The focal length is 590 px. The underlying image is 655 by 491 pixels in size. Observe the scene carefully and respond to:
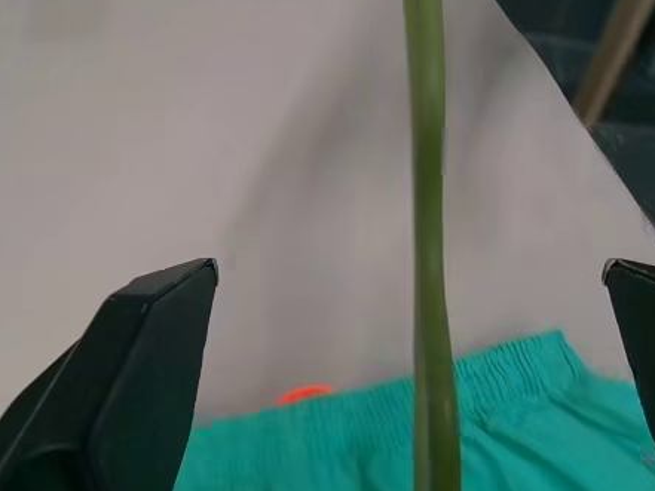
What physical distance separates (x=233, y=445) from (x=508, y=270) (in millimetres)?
163

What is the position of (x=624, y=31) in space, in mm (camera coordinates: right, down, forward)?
(350, -253, 667)

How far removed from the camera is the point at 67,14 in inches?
17.38

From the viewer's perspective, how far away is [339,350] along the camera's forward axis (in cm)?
27.7

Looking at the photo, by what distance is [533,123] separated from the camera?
1.212 feet

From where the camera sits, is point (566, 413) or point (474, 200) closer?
point (566, 413)

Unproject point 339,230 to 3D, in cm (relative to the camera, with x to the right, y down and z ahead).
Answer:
(0.6, -0.8, 31.9)

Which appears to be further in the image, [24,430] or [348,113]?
[348,113]

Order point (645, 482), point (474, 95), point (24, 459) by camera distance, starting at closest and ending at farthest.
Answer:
point (24, 459)
point (645, 482)
point (474, 95)

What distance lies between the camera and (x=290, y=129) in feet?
1.202

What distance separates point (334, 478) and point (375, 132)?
8.43 inches

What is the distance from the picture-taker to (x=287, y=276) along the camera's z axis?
30.1cm

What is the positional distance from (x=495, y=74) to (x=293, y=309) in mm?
227

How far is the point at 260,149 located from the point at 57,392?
30.0cm

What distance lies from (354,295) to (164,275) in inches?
7.99

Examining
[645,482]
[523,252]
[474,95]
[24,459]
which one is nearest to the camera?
[24,459]

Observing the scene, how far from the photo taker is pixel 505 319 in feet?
0.937

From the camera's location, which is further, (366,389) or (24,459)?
(366,389)

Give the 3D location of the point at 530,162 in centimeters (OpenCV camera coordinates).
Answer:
(12.3, -5.1, 34.9)

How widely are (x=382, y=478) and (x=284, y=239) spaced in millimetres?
137

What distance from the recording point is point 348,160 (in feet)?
1.150

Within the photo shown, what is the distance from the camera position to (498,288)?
295 millimetres

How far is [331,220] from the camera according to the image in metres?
0.323
